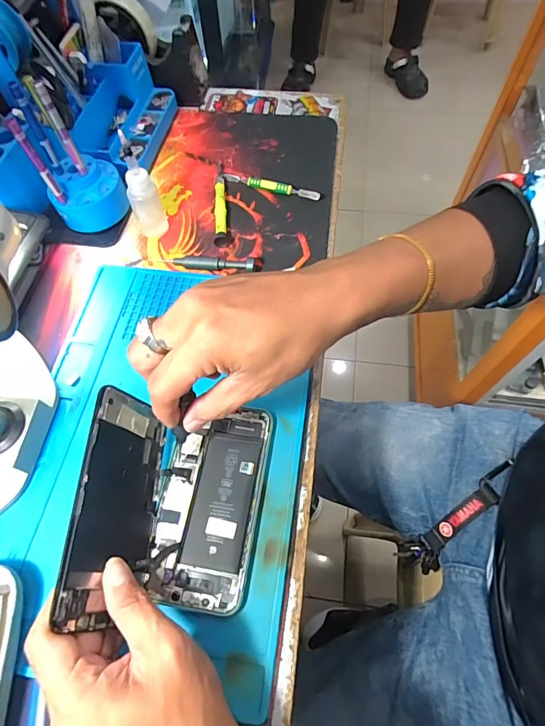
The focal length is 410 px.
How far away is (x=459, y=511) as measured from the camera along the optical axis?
1.480 feet

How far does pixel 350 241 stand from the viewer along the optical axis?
56.76 inches

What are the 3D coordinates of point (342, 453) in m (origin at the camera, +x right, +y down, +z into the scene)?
(0.084, 0.110, 0.495)

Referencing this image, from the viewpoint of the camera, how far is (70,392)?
0.364 meters

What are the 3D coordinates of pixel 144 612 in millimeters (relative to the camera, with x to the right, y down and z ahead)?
(-73, 143, 235)

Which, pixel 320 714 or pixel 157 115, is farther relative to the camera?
pixel 157 115

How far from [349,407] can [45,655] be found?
0.400 metres

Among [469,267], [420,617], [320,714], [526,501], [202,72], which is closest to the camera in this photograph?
[469,267]

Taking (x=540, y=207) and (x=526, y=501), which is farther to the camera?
(x=526, y=501)

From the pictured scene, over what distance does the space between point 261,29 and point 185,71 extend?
161.2 cm

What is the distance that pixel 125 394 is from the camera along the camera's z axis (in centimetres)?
30.2

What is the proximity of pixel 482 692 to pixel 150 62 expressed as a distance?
30.64 inches

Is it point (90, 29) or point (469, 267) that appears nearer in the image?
point (469, 267)

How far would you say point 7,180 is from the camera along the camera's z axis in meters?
0.406

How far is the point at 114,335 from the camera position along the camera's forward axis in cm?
39.3

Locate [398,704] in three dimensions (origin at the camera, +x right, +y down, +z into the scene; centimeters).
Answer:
(12.5, 33.7, 40.6)

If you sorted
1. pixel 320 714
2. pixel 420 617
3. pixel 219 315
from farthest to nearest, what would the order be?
pixel 420 617 → pixel 320 714 → pixel 219 315

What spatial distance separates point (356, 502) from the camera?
51.5cm

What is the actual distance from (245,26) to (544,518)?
81.39 inches

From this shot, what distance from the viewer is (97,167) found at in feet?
1.396

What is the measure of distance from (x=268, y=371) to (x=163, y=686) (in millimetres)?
170

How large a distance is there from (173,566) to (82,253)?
329 millimetres

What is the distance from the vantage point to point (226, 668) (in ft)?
0.871
